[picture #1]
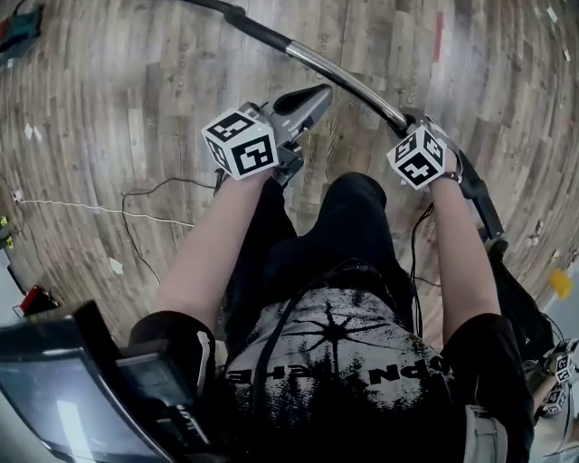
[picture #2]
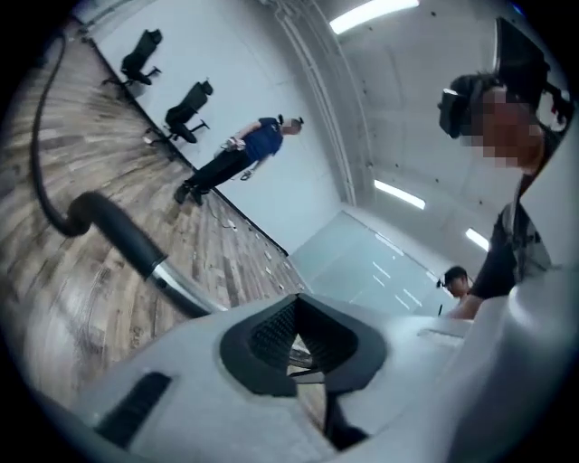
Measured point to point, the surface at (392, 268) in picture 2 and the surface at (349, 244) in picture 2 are 1.24 meters apart.
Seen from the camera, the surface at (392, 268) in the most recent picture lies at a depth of 2.70 meters.
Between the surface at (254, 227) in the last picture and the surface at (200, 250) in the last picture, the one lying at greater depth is the surface at (254, 227) in the last picture.
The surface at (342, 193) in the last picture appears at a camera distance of 4.24 meters.
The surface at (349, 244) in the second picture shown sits 3.55 meters from the camera.
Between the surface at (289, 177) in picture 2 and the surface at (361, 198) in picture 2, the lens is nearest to the surface at (289, 177) in picture 2.
